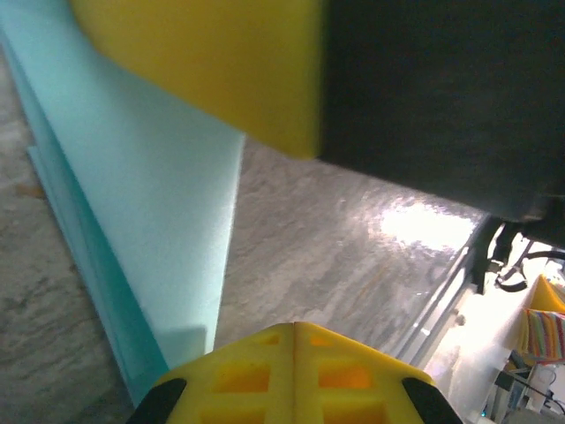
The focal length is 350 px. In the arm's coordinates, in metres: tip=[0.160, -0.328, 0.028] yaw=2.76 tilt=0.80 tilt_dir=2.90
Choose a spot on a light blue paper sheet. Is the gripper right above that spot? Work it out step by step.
Light blue paper sheet: at (146, 209)
Spot straight below the gripper: (253, 317)
Error right in the picture ≈ -0.028 m
Error up in the picture ≈ 0.042 m
Picture right, in the arm's axes = (cos(yaw), sin(yaw)) = (cos(2.76), sin(2.76)) = (-0.928, 0.372)
Picture up, in the arm's axes = (-sin(yaw), cos(yaw)) = (-0.372, -0.928)
Move = error right * picture right + error up * picture up = -0.028 * (-0.928, 0.372) + 0.042 * (-0.372, -0.928) = (0.010, -0.049) m
New position = tip + move = (0.160, -0.328) + (0.010, -0.049) = (0.170, -0.377) m
Length of the move = sqrt(0.010^2 + (-0.049)^2) = 0.050 m
Lined up (within 0.02 m)? 0.050 >= 0.02, so no
